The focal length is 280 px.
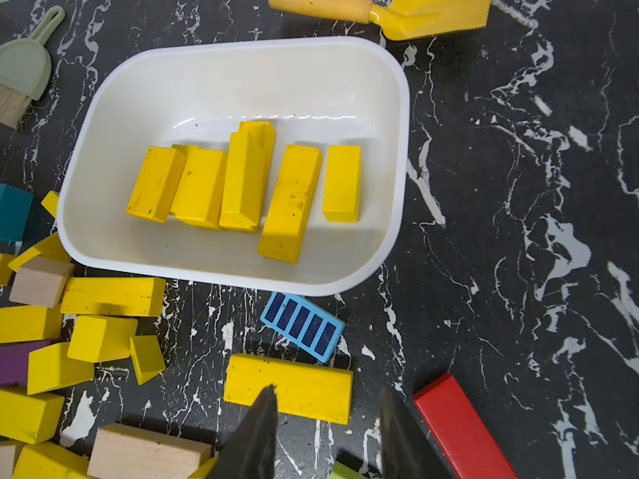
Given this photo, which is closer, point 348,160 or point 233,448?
point 233,448

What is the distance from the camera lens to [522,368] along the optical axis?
0.591ft

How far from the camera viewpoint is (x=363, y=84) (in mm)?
212

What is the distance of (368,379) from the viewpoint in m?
0.200

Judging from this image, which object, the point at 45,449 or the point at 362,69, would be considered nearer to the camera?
the point at 362,69

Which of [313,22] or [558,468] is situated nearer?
[558,468]

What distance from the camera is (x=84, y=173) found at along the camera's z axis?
223mm

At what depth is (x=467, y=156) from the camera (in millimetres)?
220

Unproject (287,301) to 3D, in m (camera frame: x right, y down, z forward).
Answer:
(-0.024, 0.043, 0.211)

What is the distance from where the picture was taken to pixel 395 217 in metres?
0.156

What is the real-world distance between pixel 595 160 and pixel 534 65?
0.087 meters

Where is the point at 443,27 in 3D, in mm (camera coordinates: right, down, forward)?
(105, -167, 235)

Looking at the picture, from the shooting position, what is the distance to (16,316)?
262 mm

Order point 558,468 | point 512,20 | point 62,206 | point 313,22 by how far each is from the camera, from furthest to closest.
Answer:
1. point 313,22
2. point 512,20
3. point 62,206
4. point 558,468

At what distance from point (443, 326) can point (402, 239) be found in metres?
0.065

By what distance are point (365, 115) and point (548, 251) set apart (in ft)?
0.545

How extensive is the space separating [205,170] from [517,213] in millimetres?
242

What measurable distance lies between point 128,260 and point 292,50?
0.187 m

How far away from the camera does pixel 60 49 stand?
0.362 meters

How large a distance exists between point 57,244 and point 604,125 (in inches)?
18.75

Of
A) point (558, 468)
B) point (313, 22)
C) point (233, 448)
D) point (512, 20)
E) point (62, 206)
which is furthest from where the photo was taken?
point (313, 22)

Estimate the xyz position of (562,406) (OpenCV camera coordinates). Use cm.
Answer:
(15.3, 9.8, 17.1)

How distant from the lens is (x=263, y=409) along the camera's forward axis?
8.3cm
